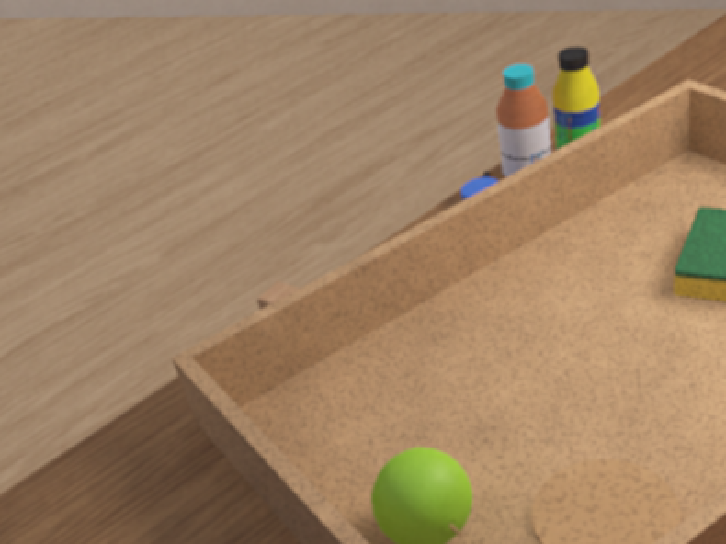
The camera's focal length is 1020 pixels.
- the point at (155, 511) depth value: 79.1 cm
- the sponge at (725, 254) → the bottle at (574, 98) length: 23.9 cm
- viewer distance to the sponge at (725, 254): 87.3 cm
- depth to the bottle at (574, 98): 102.1 cm
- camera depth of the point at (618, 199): 102.3 cm
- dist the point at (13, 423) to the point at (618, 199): 170.5 cm
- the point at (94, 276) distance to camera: 275.0 cm
